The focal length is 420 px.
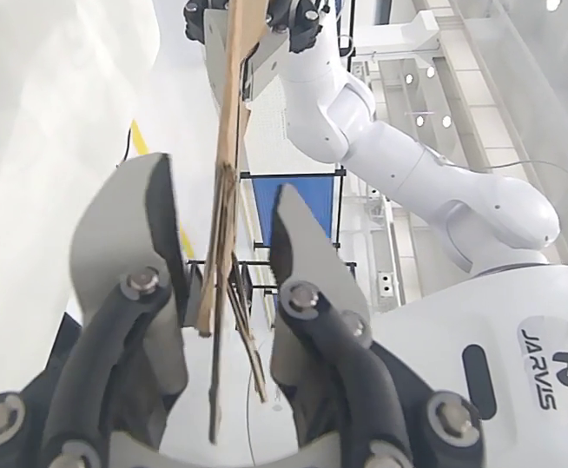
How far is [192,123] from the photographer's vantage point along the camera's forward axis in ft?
9.146

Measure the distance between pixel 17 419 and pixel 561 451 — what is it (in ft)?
1.446

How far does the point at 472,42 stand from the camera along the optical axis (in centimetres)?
533.6

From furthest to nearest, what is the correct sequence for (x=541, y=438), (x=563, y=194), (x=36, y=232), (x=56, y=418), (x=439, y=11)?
(x=439, y=11), (x=563, y=194), (x=541, y=438), (x=36, y=232), (x=56, y=418)

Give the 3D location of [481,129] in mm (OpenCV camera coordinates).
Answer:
(2328, -1233, 5078)

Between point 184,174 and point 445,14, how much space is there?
4764 millimetres

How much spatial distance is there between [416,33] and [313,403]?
6.349 m

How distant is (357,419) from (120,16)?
1.894ft

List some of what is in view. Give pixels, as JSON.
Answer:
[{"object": "carton", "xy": [243, 17]}]

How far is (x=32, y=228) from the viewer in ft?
1.120

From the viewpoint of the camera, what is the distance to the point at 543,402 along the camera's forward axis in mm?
391

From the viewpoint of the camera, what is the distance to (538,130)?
4.696 m

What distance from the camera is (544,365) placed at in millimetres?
405

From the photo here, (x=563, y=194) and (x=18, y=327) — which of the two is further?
(x=563, y=194)

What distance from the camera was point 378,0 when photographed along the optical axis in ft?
18.818

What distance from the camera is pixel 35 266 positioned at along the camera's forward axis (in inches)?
13.65

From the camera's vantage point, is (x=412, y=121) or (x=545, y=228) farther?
(x=412, y=121)

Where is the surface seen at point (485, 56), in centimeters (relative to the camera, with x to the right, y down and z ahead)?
(250.4, -221.1, 524.4)
